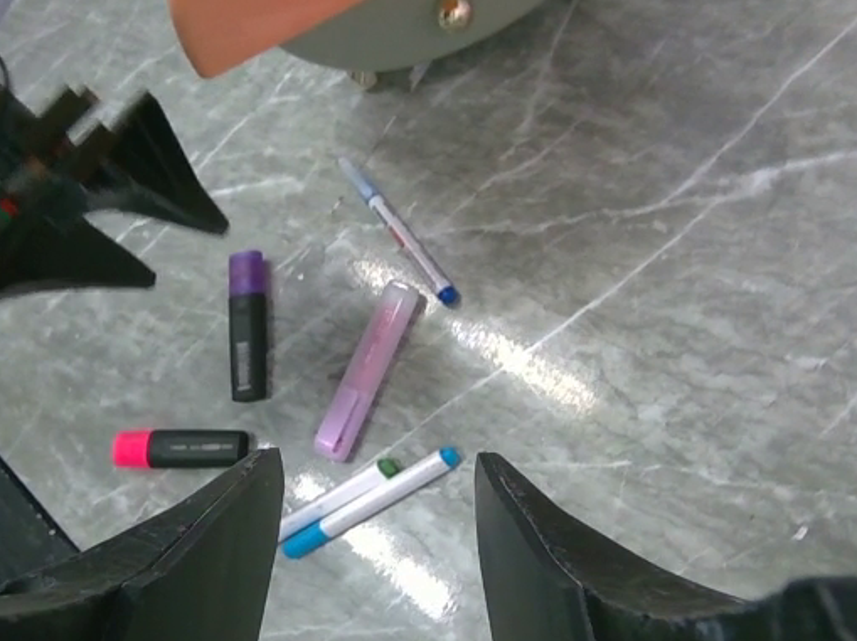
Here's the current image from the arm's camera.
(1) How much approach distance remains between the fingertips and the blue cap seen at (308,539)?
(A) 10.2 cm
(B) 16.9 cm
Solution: A
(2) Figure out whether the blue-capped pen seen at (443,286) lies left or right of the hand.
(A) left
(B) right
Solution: B
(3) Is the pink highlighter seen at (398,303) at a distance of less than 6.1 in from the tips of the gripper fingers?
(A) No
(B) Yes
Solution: A
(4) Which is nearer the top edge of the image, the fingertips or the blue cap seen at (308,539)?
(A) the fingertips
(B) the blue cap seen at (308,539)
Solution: A
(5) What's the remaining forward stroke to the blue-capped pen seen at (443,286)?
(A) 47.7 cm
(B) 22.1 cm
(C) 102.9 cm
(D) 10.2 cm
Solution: B
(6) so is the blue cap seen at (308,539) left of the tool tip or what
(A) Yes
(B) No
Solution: A
